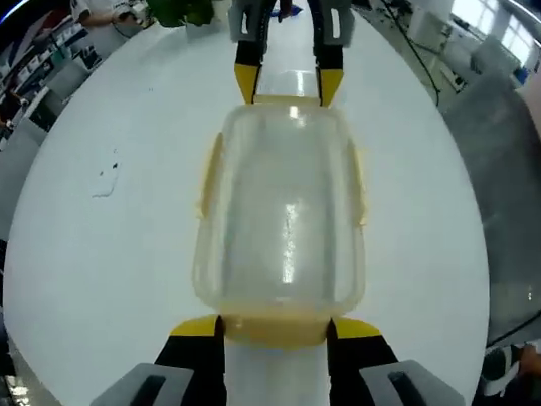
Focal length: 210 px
The depth of the point at column 133, row 177 is 11 inches.
Comparing the point at column 414, row 269 and the point at column 122, row 133, the more distant object is the point at column 122, row 133.
The estimated depth of the point at column 243, row 159 from the camera is 10 inches.
The camera sees the point at column 455, row 251 at a depth of 8 inches.
Going straight from the point at column 191, row 195 to the point at column 455, row 251 covers 14 inches.
Seen from the camera, the point at column 191, row 195 lies at a depth of 10 inches.
